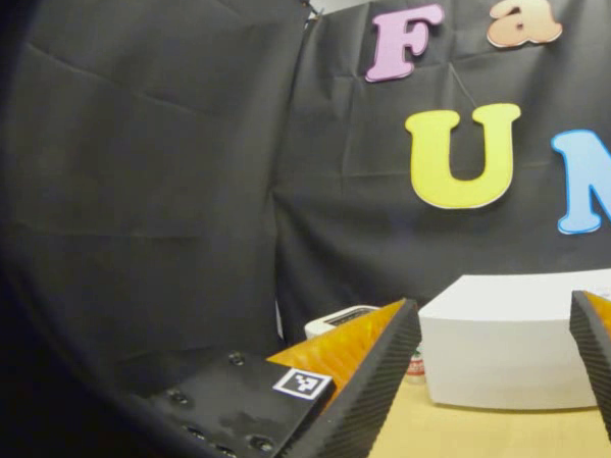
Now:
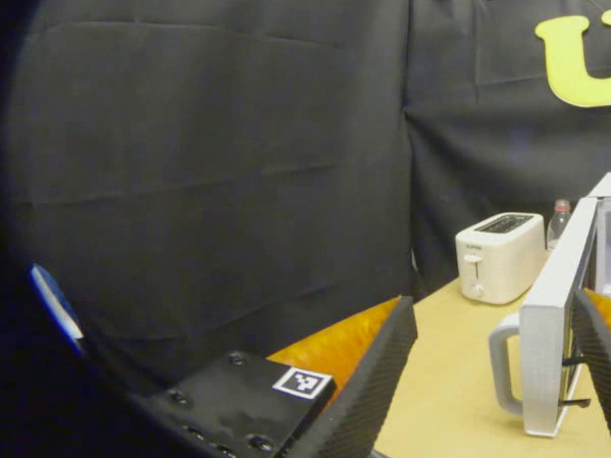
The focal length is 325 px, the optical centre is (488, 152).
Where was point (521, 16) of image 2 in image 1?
[396, 105]
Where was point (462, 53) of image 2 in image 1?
[333, 137]
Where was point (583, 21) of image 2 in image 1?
[454, 117]
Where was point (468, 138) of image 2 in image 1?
[329, 226]
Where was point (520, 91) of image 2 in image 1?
[384, 185]
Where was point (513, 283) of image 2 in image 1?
hidden
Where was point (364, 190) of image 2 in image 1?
[229, 267]
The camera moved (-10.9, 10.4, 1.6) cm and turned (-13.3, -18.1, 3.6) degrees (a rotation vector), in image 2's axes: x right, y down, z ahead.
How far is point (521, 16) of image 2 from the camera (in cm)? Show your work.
Same point in image 1: (396, 105)
Lens distortion: too large to triangulate
Depth ≈ 99.6 cm
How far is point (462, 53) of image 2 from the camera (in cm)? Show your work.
Same point in image 1: (333, 137)
Lens distortion: too large to triangulate
Depth ≈ 106.5 cm
